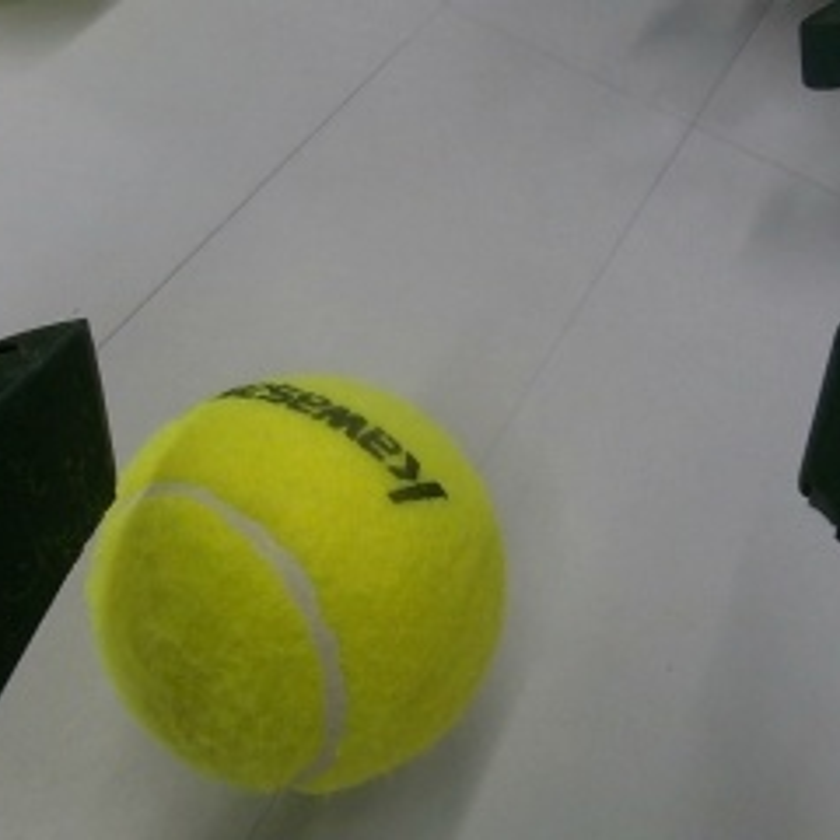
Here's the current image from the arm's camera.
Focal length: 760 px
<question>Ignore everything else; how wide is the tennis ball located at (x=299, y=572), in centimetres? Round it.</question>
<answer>6</answer>
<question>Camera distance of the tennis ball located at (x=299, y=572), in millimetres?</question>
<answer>98</answer>
